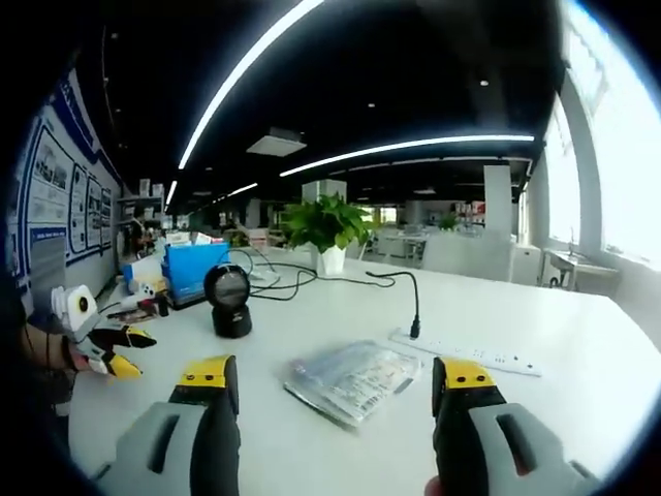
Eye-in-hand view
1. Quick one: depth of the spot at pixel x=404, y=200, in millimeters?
5438 millimeters
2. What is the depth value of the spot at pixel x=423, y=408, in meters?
0.202 meters
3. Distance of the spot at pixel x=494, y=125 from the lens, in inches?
96.3 inches
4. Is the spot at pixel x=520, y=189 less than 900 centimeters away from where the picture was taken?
Yes
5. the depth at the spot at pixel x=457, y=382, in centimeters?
7.2 centimeters
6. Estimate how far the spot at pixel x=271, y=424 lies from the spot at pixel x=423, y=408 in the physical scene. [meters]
0.177 meters
